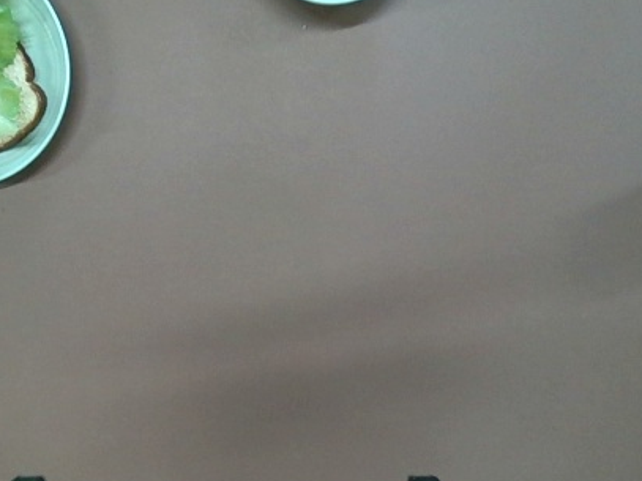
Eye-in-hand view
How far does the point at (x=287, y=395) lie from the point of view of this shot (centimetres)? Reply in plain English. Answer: Measured from the camera, the point at (x=287, y=395) is 55.3 centimetres away.
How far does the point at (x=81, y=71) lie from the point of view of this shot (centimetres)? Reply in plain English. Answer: Measured from the camera, the point at (x=81, y=71) is 51.5 centimetres away.
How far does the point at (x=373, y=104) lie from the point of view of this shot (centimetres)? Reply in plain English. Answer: Measured from the camera, the point at (x=373, y=104) is 52.4 centimetres away.
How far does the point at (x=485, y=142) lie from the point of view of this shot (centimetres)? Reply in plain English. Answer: Measured from the camera, the point at (x=485, y=142) is 53.0 centimetres away.
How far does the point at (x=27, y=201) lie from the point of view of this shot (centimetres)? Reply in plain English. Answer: Measured from the camera, the point at (x=27, y=201) is 52.7 centimetres away.
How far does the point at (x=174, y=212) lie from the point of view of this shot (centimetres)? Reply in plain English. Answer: Measured from the camera, the point at (x=174, y=212) is 53.1 centimetres away.
